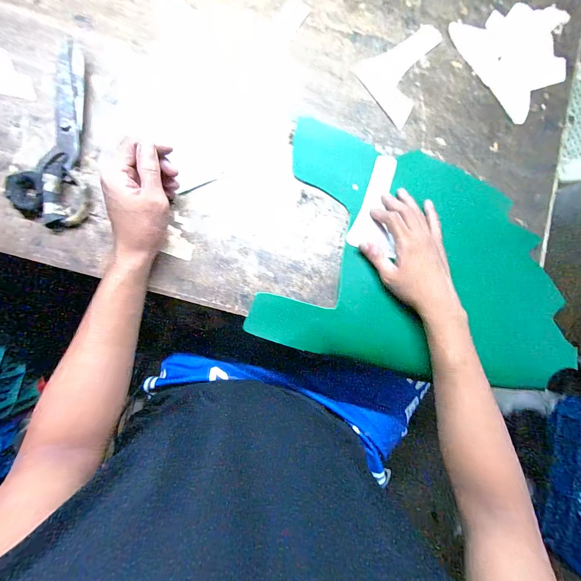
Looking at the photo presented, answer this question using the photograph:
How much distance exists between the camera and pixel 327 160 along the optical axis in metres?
0.427

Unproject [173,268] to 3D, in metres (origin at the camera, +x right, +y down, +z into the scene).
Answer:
(-0.153, -0.029, 0.398)

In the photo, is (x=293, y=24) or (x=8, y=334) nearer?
(x=293, y=24)

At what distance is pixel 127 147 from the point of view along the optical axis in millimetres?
320

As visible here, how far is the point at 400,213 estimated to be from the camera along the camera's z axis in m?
0.397

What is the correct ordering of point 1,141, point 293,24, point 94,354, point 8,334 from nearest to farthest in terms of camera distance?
point 94,354
point 1,141
point 293,24
point 8,334

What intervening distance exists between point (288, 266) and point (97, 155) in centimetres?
28.8

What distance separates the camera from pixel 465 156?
44.4 cm

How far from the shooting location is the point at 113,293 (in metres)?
0.342

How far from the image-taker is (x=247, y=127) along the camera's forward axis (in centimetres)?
42.4

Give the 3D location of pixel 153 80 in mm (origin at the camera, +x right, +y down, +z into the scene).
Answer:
(-185, -283, 410)

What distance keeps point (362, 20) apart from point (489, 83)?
8.22 inches

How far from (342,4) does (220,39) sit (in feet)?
0.602

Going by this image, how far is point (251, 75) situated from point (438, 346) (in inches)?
17.40

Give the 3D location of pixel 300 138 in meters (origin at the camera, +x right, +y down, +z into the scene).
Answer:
(0.014, -0.211, 0.424)

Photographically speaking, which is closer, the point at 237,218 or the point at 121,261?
the point at 121,261

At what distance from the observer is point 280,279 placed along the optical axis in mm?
408

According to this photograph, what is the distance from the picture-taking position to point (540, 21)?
0.465 meters

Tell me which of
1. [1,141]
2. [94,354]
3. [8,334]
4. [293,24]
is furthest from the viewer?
[8,334]

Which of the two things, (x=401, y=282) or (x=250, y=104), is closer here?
(x=401, y=282)

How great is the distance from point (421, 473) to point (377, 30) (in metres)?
0.727

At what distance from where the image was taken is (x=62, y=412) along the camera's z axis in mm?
327

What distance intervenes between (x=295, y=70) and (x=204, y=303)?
347 millimetres
